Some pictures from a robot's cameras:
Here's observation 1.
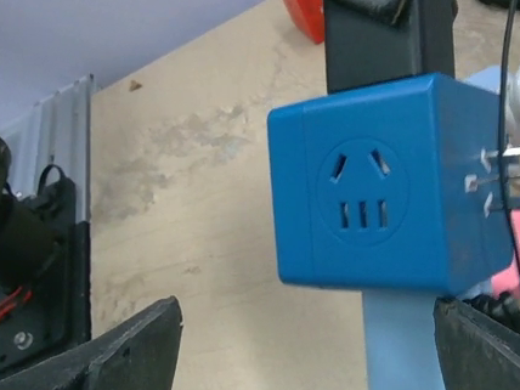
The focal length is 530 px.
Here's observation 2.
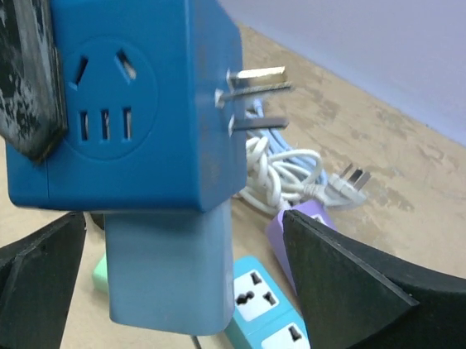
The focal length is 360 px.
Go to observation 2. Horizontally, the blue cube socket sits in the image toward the left.
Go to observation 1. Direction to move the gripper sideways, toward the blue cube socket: right.
